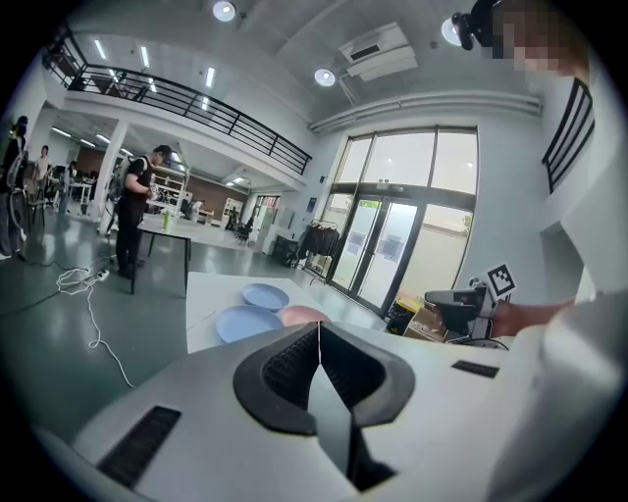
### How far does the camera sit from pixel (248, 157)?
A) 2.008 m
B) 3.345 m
B

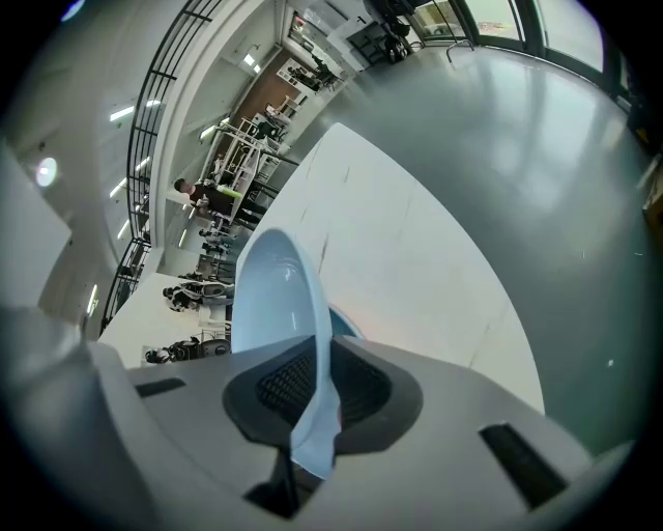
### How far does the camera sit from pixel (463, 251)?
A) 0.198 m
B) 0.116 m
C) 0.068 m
B

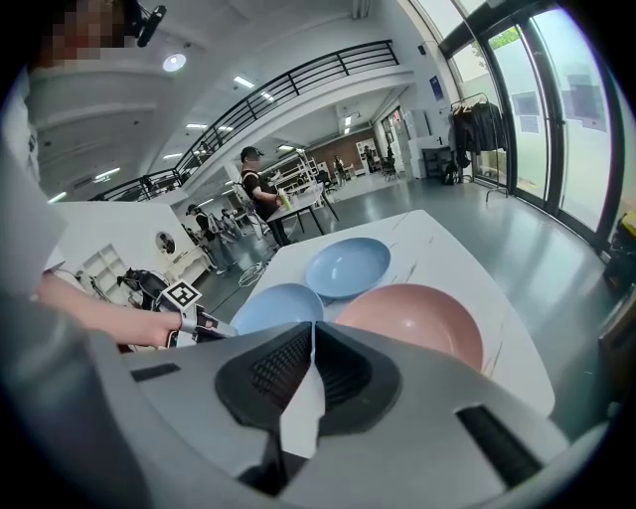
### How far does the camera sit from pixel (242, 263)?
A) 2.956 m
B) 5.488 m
A

